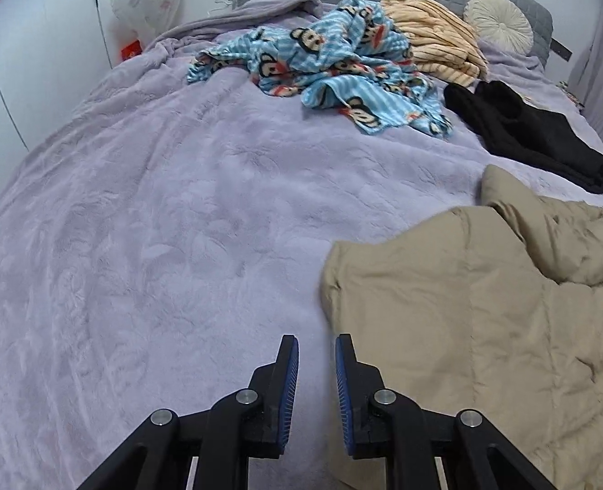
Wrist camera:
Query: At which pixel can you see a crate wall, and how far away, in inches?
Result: I don't see the crate wall anywhere in the frame.
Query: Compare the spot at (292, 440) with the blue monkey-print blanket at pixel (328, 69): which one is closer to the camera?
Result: the spot at (292, 440)
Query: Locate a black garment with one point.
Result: (532, 138)
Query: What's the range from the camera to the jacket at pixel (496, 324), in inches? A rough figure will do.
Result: 6 in
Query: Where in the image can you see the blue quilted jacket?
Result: I'd need a view that shows the blue quilted jacket, and this one doesn't.
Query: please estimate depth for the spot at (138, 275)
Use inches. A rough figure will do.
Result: 9 in
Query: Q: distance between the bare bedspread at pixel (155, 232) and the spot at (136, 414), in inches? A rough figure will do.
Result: 7 in
